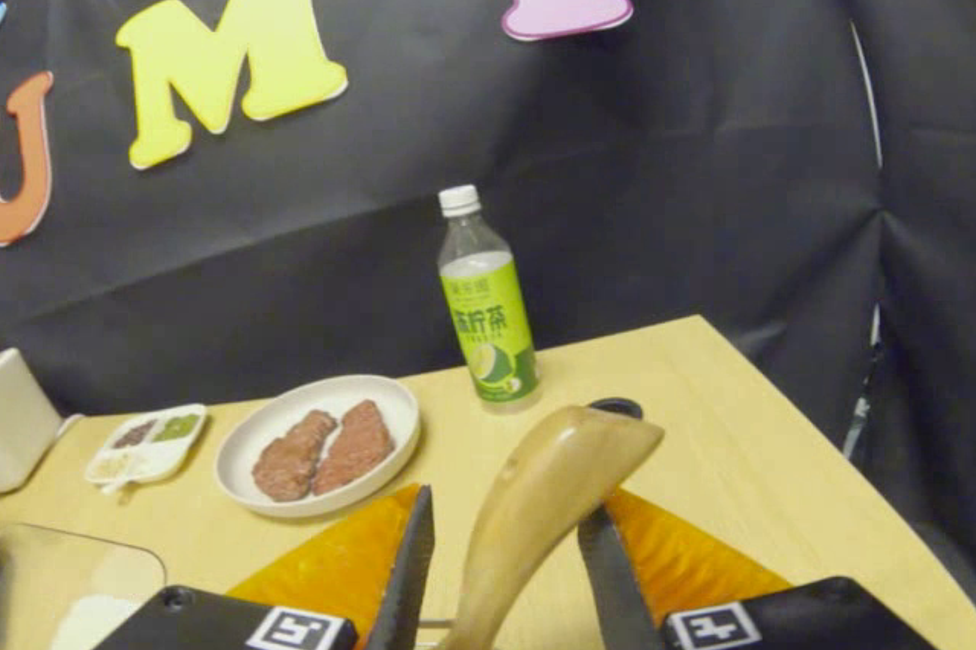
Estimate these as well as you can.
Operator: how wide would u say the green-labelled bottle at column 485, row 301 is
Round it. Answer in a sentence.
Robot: The real width of the green-labelled bottle at column 485, row 301 is roughly 0.06 m.
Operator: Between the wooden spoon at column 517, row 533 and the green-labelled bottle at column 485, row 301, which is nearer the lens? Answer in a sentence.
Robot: Of the green-labelled bottle at column 485, row 301 and the wooden spoon at column 517, row 533, nearest the camera position is the wooden spoon.
